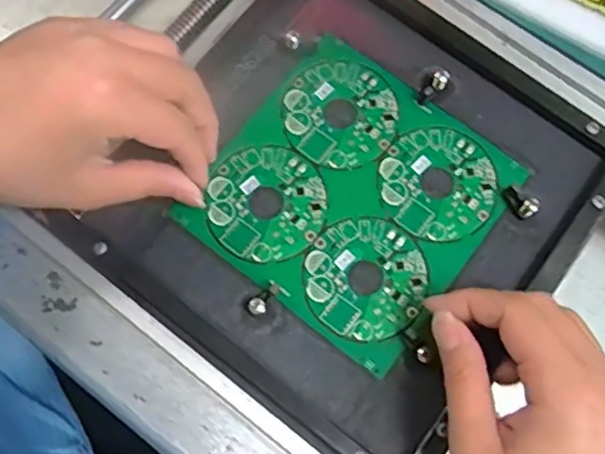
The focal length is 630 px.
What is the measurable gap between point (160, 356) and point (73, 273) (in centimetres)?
6.4

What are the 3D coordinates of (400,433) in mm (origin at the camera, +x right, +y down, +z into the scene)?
(49, 105, 317)

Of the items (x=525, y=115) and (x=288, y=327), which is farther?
(x=525, y=115)

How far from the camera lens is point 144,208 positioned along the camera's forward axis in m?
0.345

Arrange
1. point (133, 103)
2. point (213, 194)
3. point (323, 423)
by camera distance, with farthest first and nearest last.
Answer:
point (213, 194), point (323, 423), point (133, 103)

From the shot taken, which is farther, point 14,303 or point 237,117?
point 237,117

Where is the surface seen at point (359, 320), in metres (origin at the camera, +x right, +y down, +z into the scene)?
(0.030, 0.050, 0.333)

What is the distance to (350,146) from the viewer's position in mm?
358

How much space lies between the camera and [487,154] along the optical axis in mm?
359

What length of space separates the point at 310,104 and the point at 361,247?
8.9cm

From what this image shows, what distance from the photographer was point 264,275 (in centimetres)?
33.8

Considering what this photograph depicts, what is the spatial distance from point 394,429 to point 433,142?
0.523 ft

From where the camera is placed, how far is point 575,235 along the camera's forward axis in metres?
0.339

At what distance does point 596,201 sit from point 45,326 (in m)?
0.299

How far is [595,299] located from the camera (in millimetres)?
456

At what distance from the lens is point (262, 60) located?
0.370 metres

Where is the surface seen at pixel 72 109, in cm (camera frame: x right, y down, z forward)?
(-9.8, -5.0, 26.6)

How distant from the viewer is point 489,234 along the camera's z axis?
347 mm

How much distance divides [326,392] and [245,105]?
0.548 feet

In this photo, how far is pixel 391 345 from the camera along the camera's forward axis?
1.083ft

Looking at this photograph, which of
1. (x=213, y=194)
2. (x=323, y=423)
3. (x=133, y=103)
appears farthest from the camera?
(x=213, y=194)

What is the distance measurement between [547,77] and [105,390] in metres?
0.301

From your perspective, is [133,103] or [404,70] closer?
[133,103]
